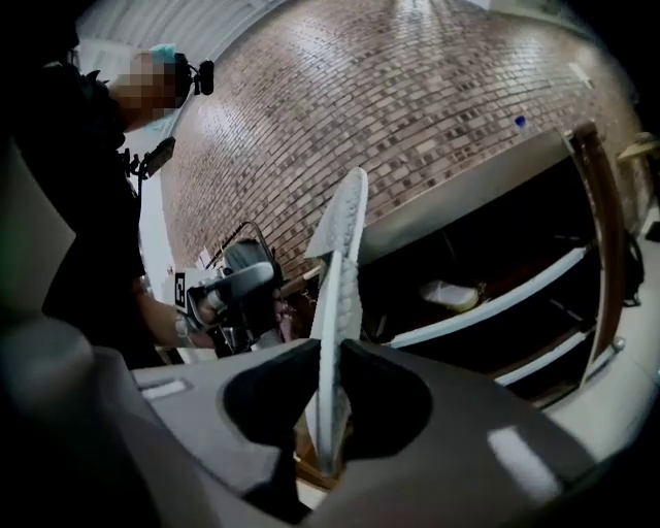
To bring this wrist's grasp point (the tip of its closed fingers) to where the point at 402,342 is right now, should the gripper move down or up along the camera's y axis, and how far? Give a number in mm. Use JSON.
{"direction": "down", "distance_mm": 158}

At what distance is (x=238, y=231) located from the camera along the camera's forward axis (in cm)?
87.4

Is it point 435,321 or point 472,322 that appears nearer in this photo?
point 472,322

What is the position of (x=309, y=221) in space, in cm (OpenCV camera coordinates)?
(-13.4, -26.2, 91.3)

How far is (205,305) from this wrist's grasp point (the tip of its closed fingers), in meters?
0.18

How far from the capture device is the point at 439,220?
26.8cm

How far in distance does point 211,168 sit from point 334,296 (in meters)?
1.96

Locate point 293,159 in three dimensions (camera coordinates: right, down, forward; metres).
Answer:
(-0.250, -0.679, 0.877)

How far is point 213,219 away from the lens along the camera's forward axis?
1311mm

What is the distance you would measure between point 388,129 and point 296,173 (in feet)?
1.95

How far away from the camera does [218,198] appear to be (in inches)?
48.75

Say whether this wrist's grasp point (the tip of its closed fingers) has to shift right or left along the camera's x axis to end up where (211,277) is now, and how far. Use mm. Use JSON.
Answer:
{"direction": "left", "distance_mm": 182}

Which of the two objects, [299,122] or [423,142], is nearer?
[423,142]

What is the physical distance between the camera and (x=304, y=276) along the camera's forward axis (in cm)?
45.1

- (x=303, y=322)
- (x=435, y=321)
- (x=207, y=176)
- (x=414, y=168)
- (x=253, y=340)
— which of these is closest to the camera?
(x=253, y=340)

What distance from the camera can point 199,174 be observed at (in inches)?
52.81

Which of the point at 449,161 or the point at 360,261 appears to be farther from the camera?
the point at 449,161

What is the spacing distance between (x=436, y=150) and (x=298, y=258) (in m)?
1.00

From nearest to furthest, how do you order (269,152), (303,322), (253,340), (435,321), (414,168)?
(253,340) → (435,321) → (303,322) → (414,168) → (269,152)

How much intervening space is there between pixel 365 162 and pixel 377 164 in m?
0.07

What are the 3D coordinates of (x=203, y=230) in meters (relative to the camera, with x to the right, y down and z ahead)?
(-1.429, -0.381, 1.427)

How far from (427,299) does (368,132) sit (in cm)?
87.2

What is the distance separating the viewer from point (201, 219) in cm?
141.4

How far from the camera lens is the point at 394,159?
67.5cm

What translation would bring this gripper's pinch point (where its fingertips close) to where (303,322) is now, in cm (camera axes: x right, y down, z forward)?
(-9.4, 15.2, 42.4)

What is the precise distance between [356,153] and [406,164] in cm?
27.5

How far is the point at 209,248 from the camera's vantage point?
1422 millimetres
